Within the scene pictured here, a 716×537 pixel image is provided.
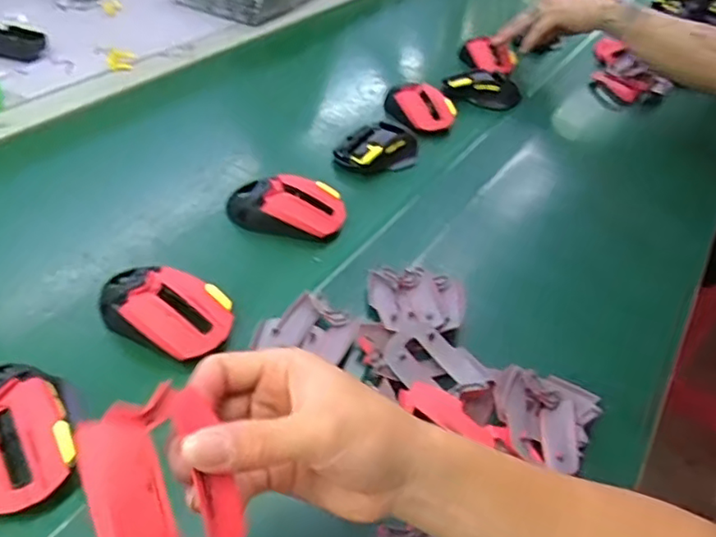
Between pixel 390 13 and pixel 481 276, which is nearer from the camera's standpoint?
pixel 481 276

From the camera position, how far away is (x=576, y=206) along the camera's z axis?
684 millimetres

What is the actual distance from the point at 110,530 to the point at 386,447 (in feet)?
0.402

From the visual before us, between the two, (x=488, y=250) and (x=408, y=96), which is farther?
(x=408, y=96)

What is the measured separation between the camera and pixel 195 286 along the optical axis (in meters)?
0.491

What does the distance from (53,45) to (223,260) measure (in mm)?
462

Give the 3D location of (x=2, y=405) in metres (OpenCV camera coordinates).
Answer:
(-0.226, 0.087, 0.393)

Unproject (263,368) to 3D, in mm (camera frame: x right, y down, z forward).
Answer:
(-47, 50, 305)

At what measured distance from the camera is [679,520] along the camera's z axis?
1.152 feet

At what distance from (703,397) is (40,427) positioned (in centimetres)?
123.3

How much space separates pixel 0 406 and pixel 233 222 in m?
0.270

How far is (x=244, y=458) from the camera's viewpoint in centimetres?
26.3

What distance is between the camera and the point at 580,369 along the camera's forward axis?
0.566 meters

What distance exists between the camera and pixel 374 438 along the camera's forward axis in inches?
11.32

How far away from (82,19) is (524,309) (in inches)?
30.27

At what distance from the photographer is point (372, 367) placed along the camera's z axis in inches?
18.10

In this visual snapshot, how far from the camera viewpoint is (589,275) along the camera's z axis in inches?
23.56

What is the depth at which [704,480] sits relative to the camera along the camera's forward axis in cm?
124.6

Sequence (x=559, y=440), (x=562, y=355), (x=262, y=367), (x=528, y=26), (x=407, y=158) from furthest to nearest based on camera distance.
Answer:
(x=528, y=26) → (x=407, y=158) → (x=562, y=355) → (x=559, y=440) → (x=262, y=367)

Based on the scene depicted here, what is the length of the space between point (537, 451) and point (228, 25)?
79.2 cm

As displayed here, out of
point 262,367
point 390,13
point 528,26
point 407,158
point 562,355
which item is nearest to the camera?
point 262,367

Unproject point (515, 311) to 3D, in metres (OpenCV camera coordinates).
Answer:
(0.151, 0.041, 0.569)

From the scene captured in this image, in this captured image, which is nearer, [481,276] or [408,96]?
[481,276]
